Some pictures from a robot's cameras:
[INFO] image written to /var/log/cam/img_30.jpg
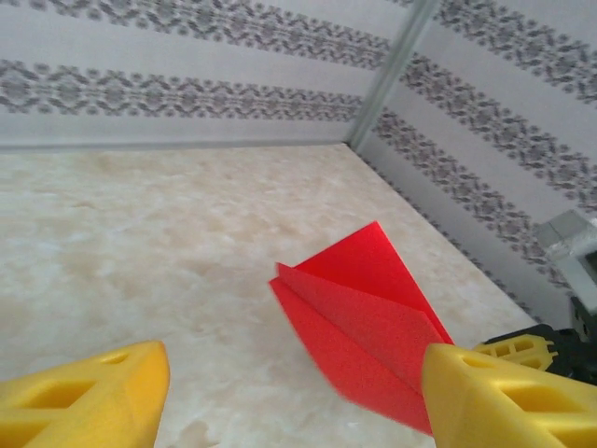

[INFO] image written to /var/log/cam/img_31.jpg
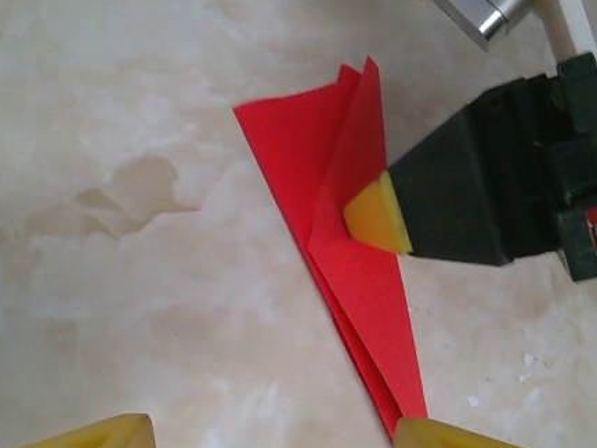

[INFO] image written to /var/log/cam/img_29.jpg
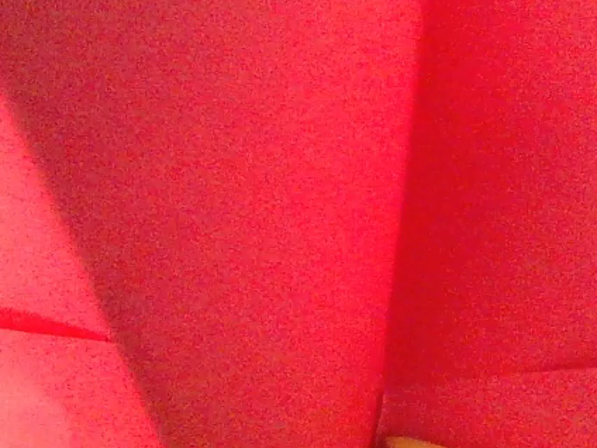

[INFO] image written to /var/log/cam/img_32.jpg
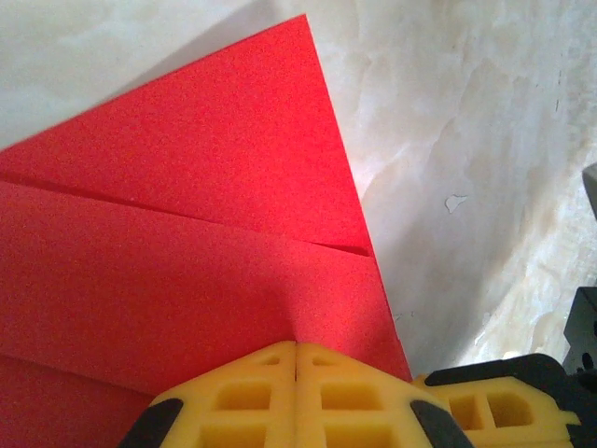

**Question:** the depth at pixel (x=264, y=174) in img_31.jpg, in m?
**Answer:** The depth of pixel (x=264, y=174) in img_31.jpg is 0.232 m.

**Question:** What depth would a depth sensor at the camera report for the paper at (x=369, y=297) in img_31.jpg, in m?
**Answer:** The paper at (x=369, y=297) in img_31.jpg sits 0.239 m from the camera.

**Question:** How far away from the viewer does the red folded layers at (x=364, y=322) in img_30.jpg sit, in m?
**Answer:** The z-distance from the camera to the red folded layers at (x=364, y=322) in img_30.jpg is 0.228 m.

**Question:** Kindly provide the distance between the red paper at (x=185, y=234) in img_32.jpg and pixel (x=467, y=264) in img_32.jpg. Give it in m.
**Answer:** The estimated distance from pixel (x=467, y=264) in img_32.jpg to the red paper at (x=185, y=234) in img_32.jpg is 0.127 m.

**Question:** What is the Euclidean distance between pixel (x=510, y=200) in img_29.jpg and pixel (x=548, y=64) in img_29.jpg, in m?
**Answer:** The direct distance between pixel (x=510, y=200) in img_29.jpg and pixel (x=548, y=64) in img_29.jpg works out to 0.021 m.

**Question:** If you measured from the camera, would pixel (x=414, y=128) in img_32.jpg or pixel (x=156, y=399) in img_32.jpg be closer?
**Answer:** Measured from the camera, the closer of pixel (x=414, y=128) in img_32.jpg and pixel (x=156, y=399) in img_32.jpg is pixel (x=156, y=399) in img_32.jpg.

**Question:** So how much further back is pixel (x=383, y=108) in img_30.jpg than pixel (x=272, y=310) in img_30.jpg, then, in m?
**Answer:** Taking pixel (x=272, y=310) in img_30.jpg as the reference, pixel (x=383, y=108) in img_30.jpg is farther away by 0.445 m.

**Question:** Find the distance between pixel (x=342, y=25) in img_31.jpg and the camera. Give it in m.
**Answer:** Pixel (x=342, y=25) in img_31.jpg is at a depth of 0.286 m.

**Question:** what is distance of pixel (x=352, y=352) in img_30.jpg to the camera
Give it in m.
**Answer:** The camera sees pixel (x=352, y=352) in img_30.jpg at a depth of 0.246 m.

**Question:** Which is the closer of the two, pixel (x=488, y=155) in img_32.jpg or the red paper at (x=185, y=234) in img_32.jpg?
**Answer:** The nearer to the camera, of pixel (x=488, y=155) in img_32.jpg and the red paper at (x=185, y=234) in img_32.jpg, is the red paper at (x=185, y=234) in img_32.jpg.

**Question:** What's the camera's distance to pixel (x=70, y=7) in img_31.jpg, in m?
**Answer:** Seen from the camera, pixel (x=70, y=7) in img_31.jpg lies at a depth of 0.210 m.

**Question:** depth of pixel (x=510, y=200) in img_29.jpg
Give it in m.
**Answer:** Seen from the camera, pixel (x=510, y=200) in img_29.jpg lies at a depth of 0.081 m.

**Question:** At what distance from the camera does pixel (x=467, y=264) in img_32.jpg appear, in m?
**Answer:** The z-distance from the camera to pixel (x=467, y=264) in img_32.jpg is 0.154 m.

